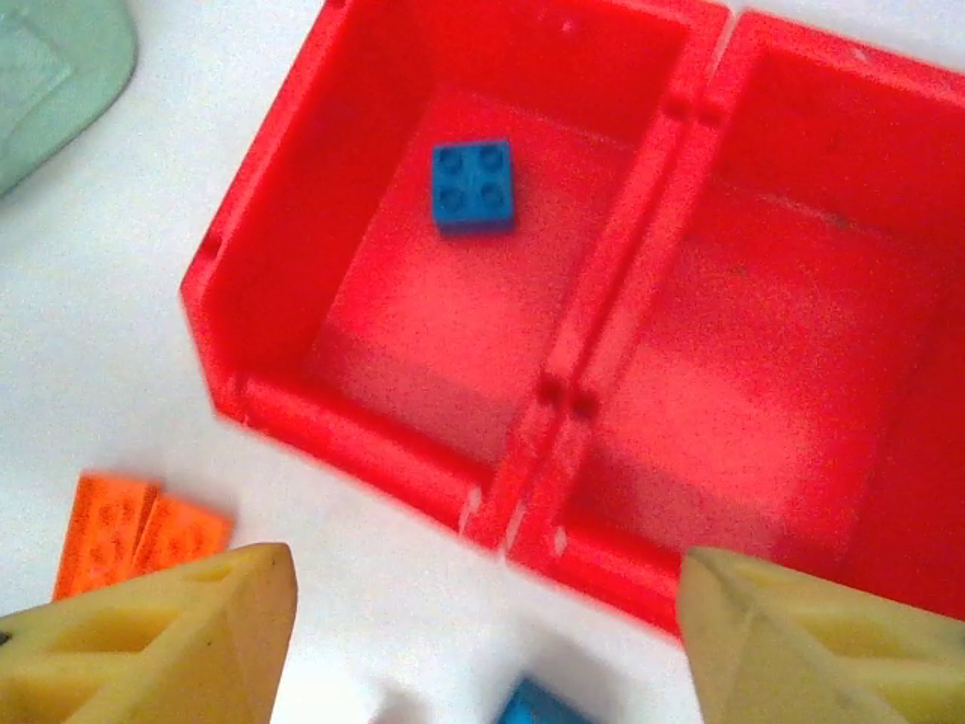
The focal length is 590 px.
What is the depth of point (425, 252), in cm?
25.0
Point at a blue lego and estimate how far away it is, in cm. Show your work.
Location: (471, 172)
Endpoints: (469, 143), (474, 231)
Size in the image = sqrt((474 - 469)^2 + (231 - 143)^2) = 88 px
Physical size ≈ 3.4 cm
Depth = focal length * physical size / size in the image = 590 * 3.4 / 88 = 22.8 cm
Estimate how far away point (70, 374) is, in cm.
26.9
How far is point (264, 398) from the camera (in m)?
0.208
